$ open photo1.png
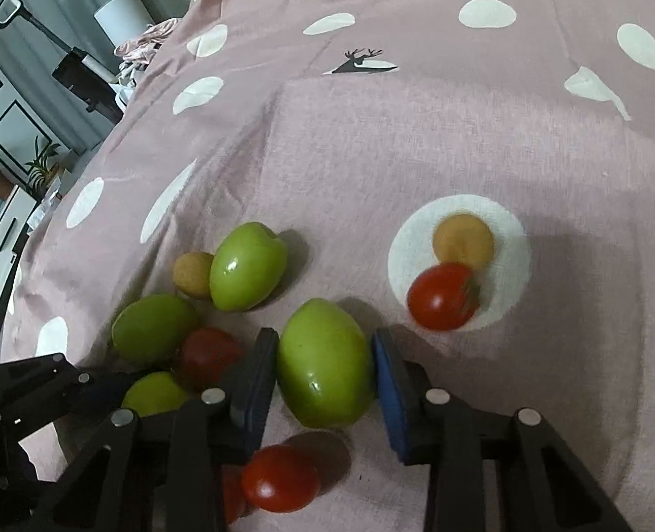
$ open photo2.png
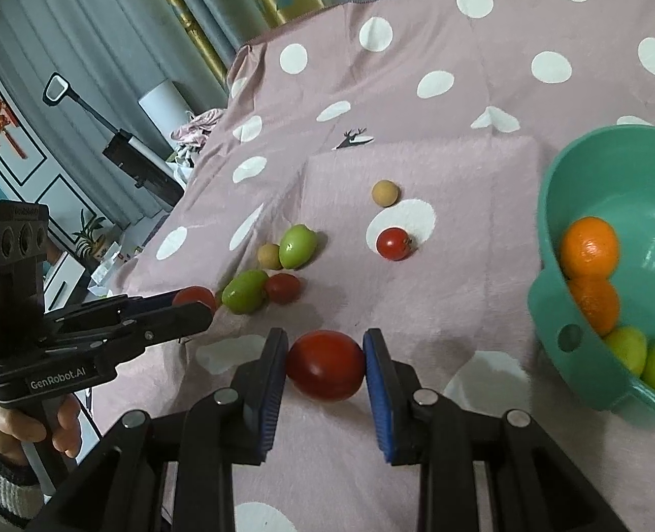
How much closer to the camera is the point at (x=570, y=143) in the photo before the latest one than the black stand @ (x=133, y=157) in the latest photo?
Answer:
105.7 cm.
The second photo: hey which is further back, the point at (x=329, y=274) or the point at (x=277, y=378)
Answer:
The point at (x=329, y=274).
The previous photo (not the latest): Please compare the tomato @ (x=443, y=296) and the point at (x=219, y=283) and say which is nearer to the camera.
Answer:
The tomato @ (x=443, y=296).
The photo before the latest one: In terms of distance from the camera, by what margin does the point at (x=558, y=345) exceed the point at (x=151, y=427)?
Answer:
~3.1 cm.
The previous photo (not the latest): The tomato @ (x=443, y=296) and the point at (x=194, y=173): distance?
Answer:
~15.8 cm.
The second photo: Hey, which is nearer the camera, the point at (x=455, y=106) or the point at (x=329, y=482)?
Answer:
The point at (x=329, y=482).
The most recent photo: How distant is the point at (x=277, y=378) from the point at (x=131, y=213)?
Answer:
~245.2 cm.
